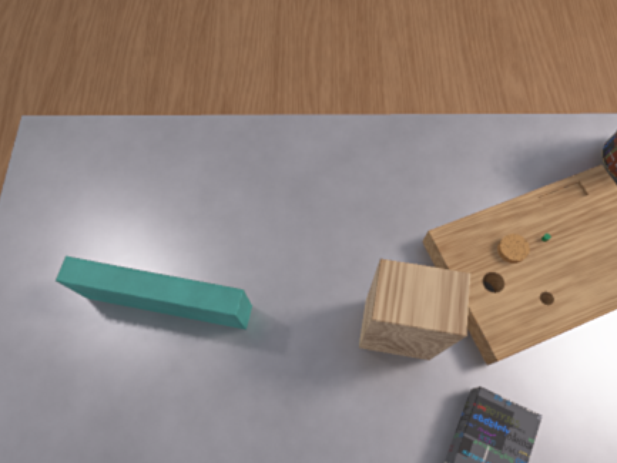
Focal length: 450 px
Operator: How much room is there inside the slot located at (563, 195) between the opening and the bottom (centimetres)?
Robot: ~0.4 cm
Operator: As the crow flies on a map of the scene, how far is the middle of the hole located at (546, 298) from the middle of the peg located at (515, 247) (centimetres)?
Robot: ~5.3 cm
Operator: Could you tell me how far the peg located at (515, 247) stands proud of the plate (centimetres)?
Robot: ~0.8 cm
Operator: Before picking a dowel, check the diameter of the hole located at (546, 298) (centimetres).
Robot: ~1.3 cm
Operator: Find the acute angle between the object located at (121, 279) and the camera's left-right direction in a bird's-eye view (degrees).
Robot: ~12°
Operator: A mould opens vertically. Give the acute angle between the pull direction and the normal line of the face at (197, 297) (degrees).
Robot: ~0°
